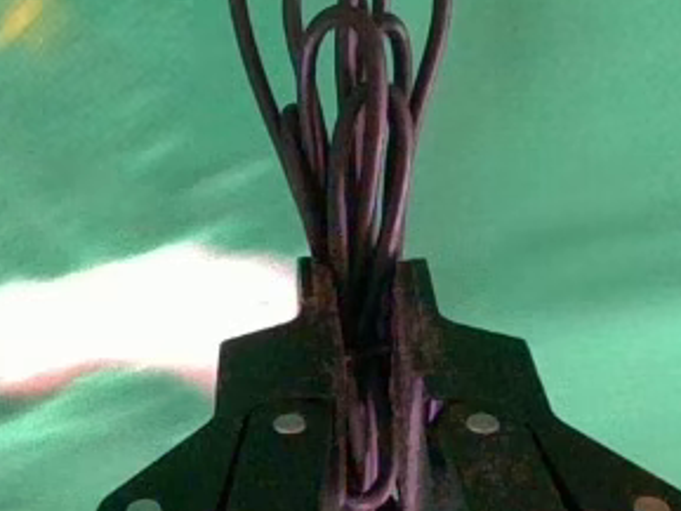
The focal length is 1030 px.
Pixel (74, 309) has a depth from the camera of 21.7 cm.
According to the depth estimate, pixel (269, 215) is 22.5 cm from the camera.
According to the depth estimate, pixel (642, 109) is 24.7 cm from the camera.
